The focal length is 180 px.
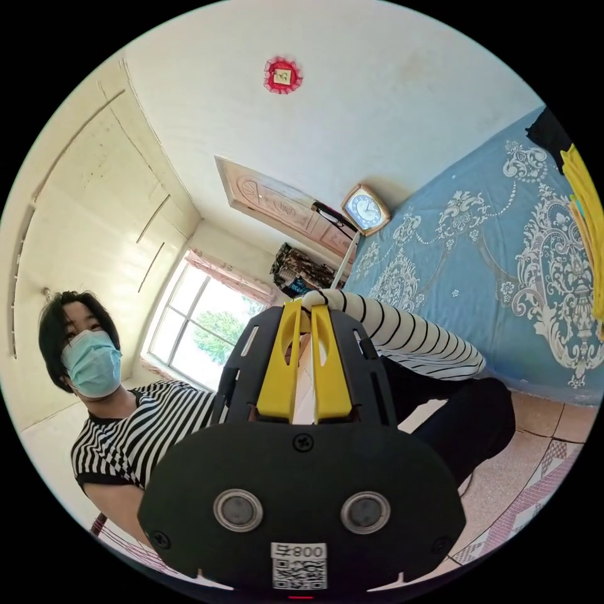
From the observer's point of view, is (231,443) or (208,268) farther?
(208,268)

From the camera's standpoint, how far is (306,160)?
122.7cm

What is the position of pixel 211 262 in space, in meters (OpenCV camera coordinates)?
(-2.103, -0.988, 3.590)

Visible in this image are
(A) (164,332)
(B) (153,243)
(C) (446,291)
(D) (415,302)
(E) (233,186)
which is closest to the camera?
(C) (446,291)

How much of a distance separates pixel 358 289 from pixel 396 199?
83.7cm

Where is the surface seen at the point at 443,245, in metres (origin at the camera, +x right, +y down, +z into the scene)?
(0.605, -0.264, 0.599)

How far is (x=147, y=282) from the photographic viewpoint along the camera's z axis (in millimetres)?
2896

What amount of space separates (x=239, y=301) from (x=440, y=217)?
3984 millimetres

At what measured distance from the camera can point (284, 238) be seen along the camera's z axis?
117.52 inches

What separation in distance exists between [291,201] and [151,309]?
4094 mm

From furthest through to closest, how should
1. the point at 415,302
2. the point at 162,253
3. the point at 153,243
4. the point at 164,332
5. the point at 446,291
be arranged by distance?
1. the point at 164,332
2. the point at 162,253
3. the point at 153,243
4. the point at 415,302
5. the point at 446,291

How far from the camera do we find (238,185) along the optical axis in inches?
82.98

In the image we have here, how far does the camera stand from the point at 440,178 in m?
0.74

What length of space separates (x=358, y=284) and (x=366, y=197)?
754mm

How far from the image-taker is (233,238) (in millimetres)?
3749

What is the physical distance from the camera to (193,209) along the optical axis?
312.6 cm

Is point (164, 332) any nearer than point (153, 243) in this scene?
No

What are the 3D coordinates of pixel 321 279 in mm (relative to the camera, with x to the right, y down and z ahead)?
(292, -472, 2990)

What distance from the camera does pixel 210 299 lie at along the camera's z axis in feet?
12.81

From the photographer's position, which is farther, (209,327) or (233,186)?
(209,327)

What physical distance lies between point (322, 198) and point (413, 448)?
2.01 metres

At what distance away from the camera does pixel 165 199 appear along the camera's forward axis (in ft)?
7.39

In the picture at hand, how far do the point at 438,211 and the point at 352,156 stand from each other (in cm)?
77.1
